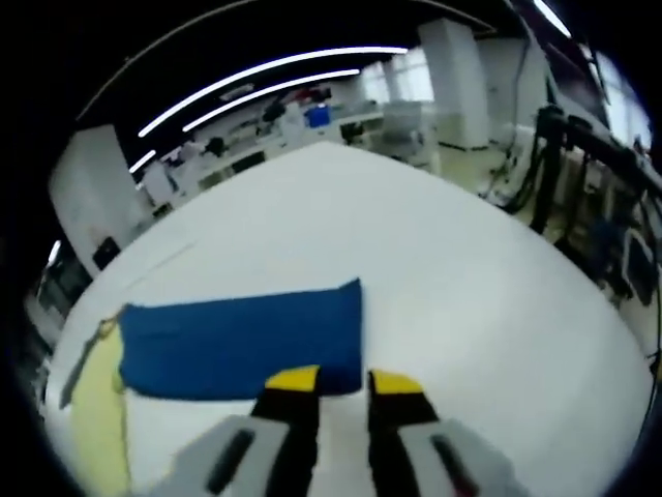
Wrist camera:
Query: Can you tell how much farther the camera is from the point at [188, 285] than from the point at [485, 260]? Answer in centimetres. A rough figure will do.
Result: 9 cm
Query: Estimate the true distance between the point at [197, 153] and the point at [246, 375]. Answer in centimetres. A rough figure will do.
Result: 459 cm
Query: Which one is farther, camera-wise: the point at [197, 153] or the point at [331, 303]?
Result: the point at [197, 153]
